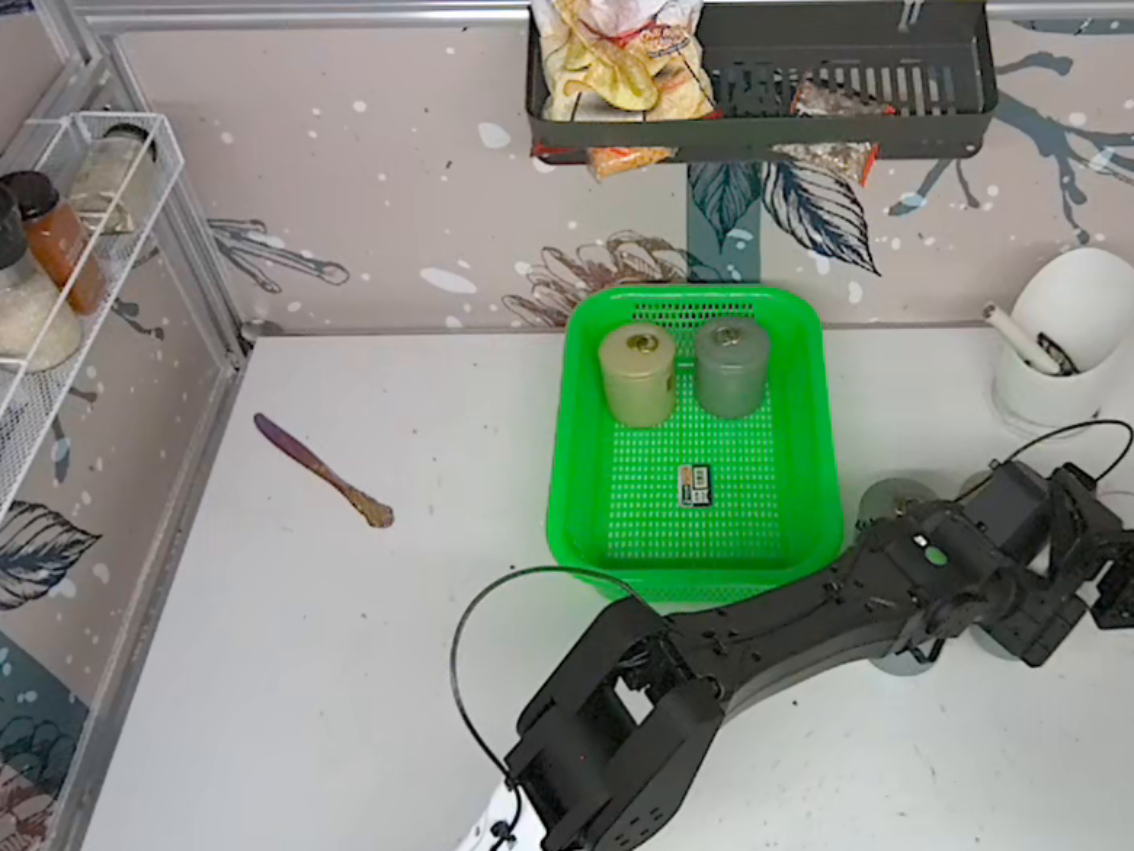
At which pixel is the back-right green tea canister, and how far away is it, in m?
(729, 349), 1.086 m
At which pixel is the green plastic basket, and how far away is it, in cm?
(695, 456), 110.7 cm
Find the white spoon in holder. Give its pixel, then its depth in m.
(1038, 357), 1.064 m
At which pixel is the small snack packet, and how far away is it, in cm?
(820, 101), 92.5 cm
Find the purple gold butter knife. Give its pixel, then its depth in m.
(377, 514), 1.066 m
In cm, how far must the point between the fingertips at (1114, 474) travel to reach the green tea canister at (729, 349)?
46.2
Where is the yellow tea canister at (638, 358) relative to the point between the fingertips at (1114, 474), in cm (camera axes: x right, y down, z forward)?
-33.4, -9.9, 37.8
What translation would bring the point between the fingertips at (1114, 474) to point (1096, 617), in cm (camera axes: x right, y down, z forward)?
-3.5, 8.4, -6.1
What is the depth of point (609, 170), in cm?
91.0
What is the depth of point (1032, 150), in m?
1.12
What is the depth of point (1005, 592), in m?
0.79
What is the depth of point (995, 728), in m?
0.92
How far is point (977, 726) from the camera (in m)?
0.93
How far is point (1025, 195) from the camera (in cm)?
116.8
